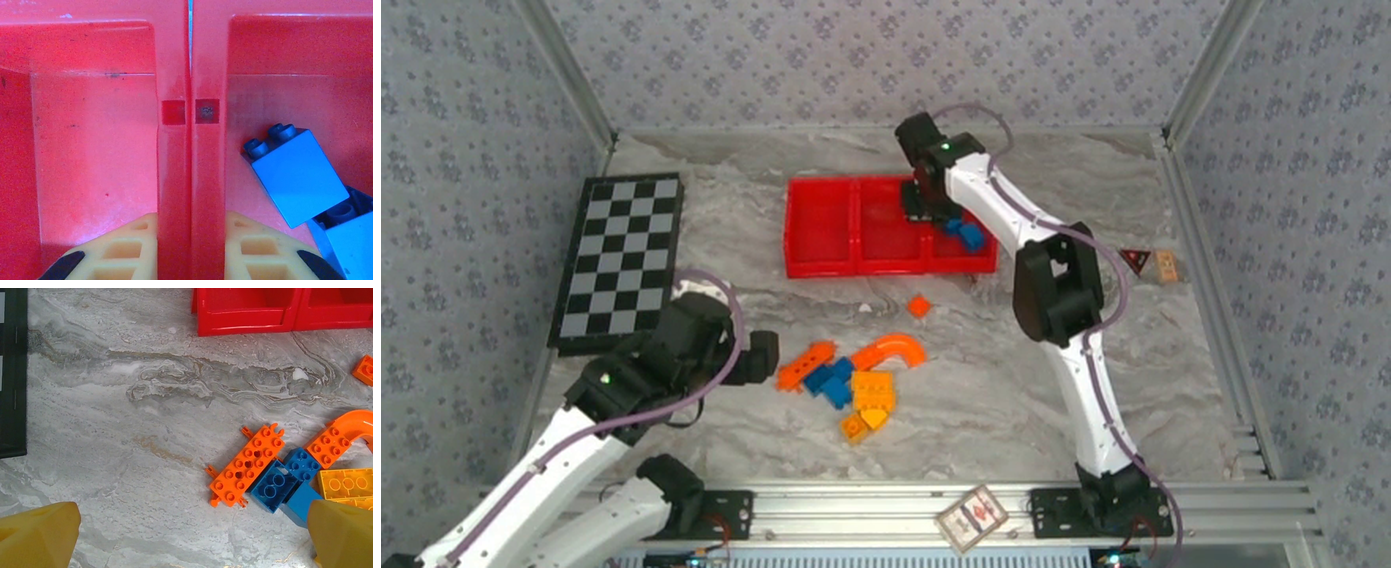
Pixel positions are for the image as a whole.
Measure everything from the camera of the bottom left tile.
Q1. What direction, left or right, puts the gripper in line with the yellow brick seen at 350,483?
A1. right

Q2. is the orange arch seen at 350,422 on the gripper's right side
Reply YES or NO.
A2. YES

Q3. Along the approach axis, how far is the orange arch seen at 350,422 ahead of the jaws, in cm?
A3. about 18.9 cm

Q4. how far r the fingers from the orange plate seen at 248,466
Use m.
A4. about 0.169 m

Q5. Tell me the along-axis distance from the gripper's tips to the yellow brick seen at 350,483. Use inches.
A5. about 5.3 in

